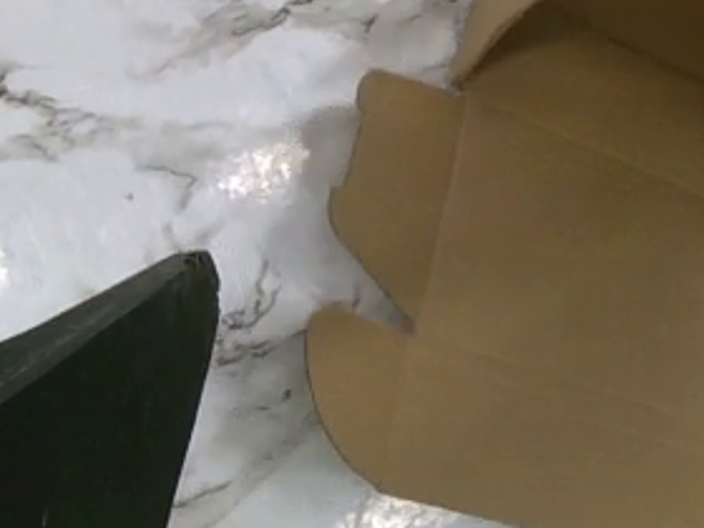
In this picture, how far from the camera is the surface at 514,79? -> Close to 362 millimetres.
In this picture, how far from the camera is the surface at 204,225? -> Close to 328 millimetres.
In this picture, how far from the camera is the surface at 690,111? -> Close to 377 millimetres.
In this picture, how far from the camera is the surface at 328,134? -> Close to 342 millimetres.
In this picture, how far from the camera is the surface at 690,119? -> Close to 377 millimetres.
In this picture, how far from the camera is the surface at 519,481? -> Close to 344 millimetres.
